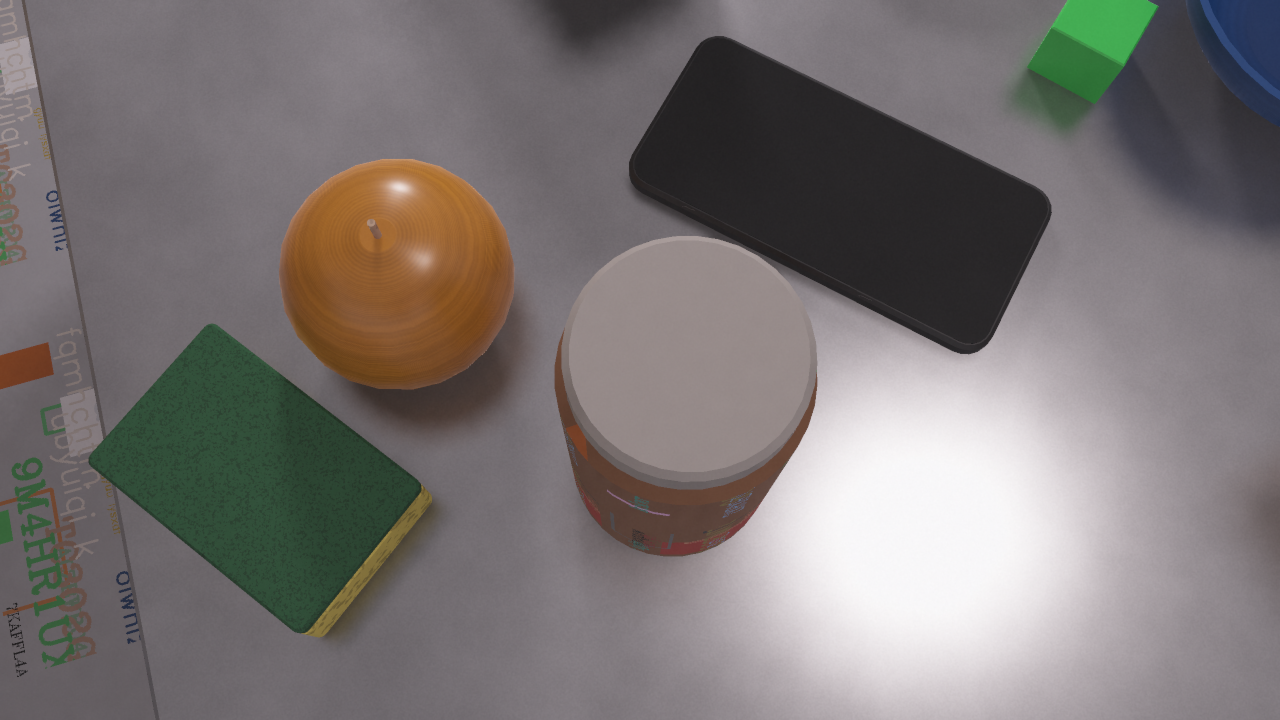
Give me the range from the camera to the cube at 1091,43. Use centimeters. 44.2
The phone at 842,193 is how far from the camera in centimeters? 44.8
how far away is the sponge at 261,481 from the camera in this shot
Use centimeters. 39.5
Which lies at a shorter distance from the camera: pixel 659,249 or pixel 37,200? pixel 659,249
Please determine how far apart the sponge at 261,481 and the phone at 842,193 are. Use centimeters. 23.0
I want to know how far the jar at 683,391 is from the camera. Use centimeters. 29.5
What's the camera depth reading for pixel 433,378 in centimeters? 39.8
